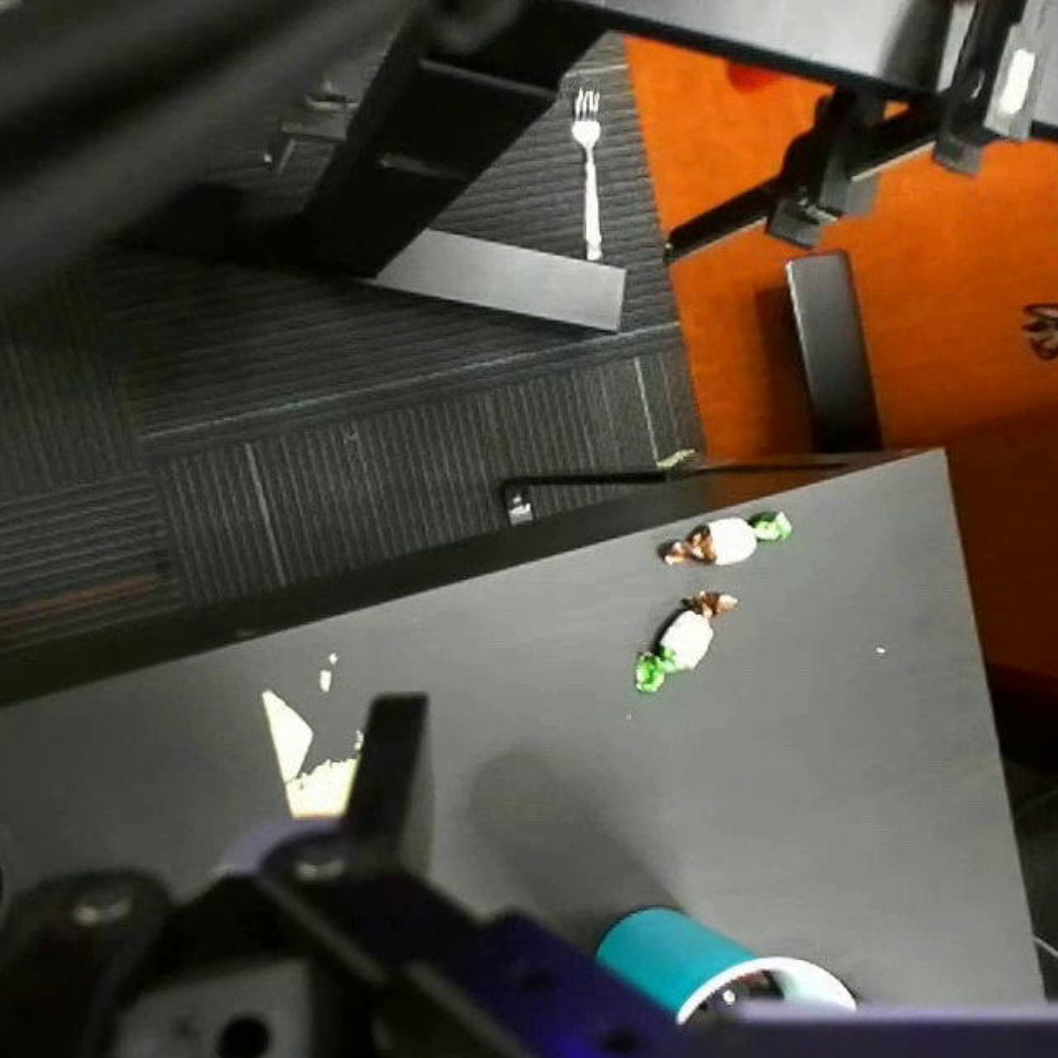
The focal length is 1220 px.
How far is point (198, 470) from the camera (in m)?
1.244
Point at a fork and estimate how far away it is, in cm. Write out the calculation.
Pixel: (587, 130)
Edges: (586, 88), (587, 258)
Apparent size = sqrt((587 - 586)**2 + (258 - 88)**2) = 170 px
Real size ~ 18.4 cm
Distance = focal length * real size / apparent size = 1220 * 18.4 / 170 = 132.0 cm
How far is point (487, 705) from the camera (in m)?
0.574
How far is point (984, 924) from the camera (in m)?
0.675
